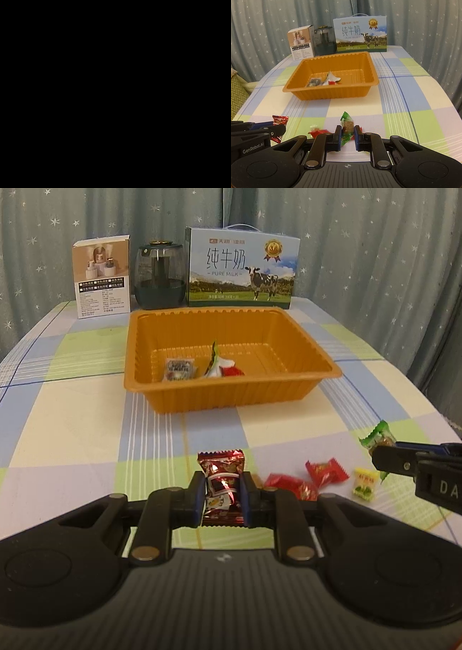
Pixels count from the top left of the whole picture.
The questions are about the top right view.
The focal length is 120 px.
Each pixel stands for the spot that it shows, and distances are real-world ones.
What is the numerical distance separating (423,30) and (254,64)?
5.026 feet

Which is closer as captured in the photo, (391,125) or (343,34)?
(391,125)

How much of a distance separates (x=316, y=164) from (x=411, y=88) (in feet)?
1.280

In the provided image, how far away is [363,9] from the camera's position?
685 mm

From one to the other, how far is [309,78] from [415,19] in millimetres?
804

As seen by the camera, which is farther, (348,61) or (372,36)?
(372,36)

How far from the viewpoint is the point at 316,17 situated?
739 mm

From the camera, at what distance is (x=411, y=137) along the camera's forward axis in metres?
0.233

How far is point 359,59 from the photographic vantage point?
1.511 ft

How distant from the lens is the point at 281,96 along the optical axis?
41.1 cm

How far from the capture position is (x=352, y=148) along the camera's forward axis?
0.777 feet

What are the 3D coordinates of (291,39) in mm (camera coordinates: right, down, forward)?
(-316, -317, 601)

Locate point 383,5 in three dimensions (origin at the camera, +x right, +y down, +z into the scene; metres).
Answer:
(0.246, -0.598, 0.626)

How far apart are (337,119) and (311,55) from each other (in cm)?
50.2

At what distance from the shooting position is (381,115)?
11.71 inches

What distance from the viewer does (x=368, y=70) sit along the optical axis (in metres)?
0.388

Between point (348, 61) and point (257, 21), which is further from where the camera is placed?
point (257, 21)

